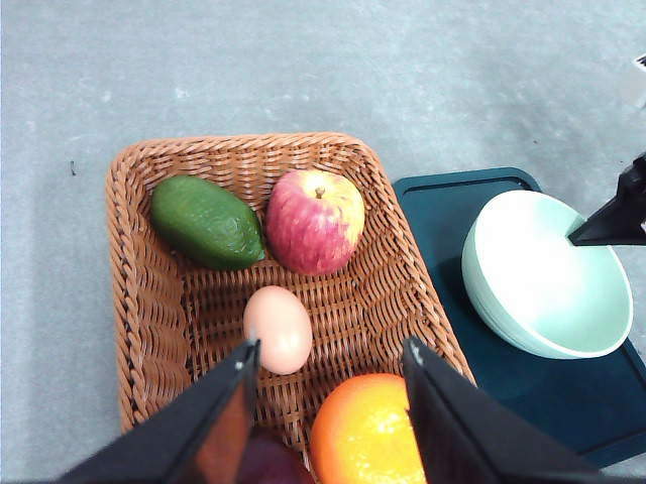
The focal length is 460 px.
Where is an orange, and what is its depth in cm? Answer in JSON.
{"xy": [361, 441], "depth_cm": 24.5}
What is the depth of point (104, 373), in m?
0.299
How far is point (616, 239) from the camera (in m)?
0.361
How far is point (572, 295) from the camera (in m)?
0.386
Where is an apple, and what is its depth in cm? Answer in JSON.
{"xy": [315, 219], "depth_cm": 30.0}
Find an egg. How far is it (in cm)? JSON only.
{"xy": [277, 318], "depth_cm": 29.1}
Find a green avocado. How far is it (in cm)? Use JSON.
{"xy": [203, 221], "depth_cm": 30.2}
